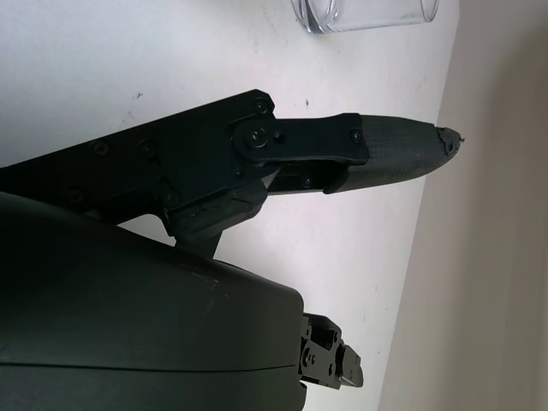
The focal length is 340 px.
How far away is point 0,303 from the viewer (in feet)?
0.142
